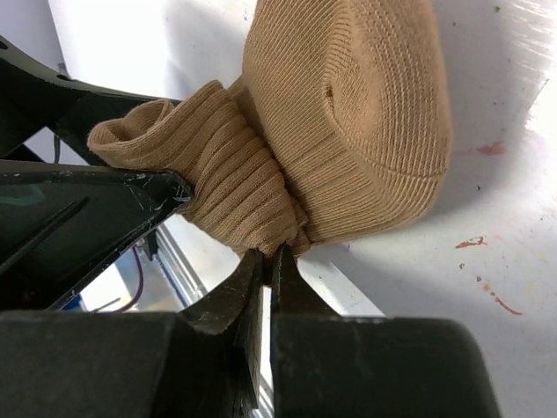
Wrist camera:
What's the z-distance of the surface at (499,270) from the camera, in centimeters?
9.1 cm
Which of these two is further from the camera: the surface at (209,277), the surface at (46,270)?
the surface at (209,277)
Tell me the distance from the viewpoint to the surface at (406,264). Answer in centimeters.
11.7 cm
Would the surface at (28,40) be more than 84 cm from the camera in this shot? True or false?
false
